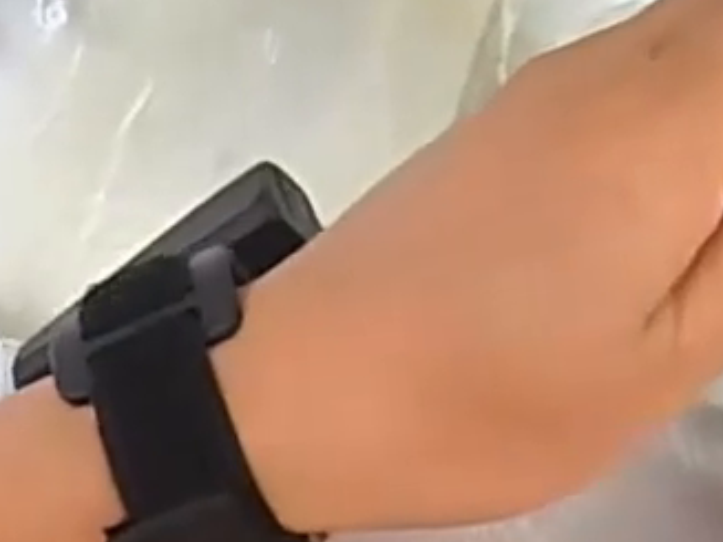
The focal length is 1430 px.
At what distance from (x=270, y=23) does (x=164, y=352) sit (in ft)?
0.777

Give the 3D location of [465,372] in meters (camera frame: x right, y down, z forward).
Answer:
(0.015, 0.015, 0.222)

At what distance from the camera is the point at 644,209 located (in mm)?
219

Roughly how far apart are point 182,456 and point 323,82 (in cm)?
24.7

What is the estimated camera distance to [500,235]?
22.3 centimetres

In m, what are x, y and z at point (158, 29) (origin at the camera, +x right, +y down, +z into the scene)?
(-0.066, -0.078, 0.456)

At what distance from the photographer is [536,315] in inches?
8.68

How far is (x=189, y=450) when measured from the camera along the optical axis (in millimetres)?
237

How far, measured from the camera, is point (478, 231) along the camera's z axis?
225 millimetres

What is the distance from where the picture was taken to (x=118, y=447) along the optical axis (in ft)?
0.769

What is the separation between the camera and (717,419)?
0.491 metres

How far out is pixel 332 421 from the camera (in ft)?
0.745

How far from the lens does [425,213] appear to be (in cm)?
23.3

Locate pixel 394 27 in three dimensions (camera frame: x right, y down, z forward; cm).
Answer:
(1.1, -7.9, 46.2)
